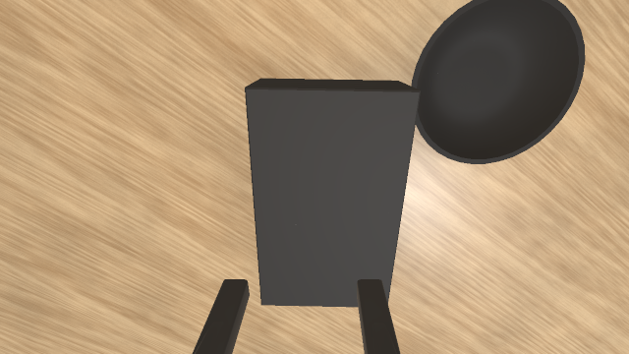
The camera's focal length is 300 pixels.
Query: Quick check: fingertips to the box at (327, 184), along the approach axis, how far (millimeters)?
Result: 47 mm
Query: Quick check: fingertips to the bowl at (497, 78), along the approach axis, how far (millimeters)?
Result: 90 mm
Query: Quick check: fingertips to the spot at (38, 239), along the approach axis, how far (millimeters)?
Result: 89 mm
